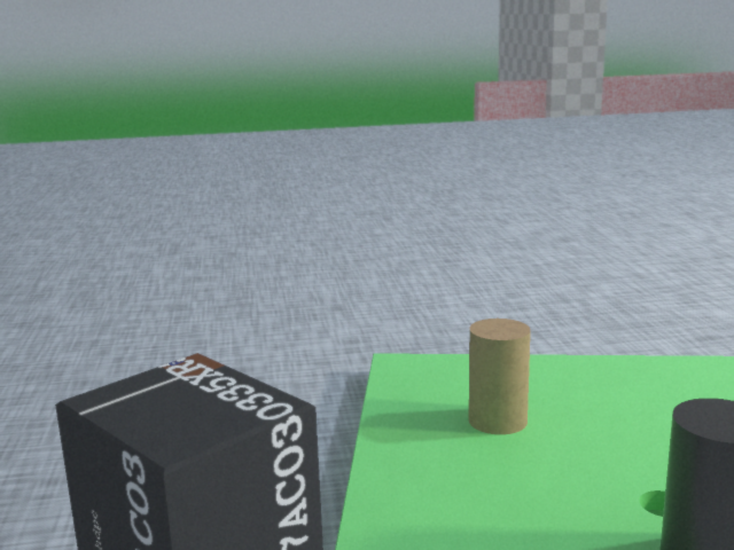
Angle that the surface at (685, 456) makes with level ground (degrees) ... 90
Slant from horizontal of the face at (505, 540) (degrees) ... 0
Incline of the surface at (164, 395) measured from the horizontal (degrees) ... 0
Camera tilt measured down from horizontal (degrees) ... 18
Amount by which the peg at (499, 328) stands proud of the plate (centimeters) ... 3.9
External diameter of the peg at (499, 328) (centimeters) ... 2.3
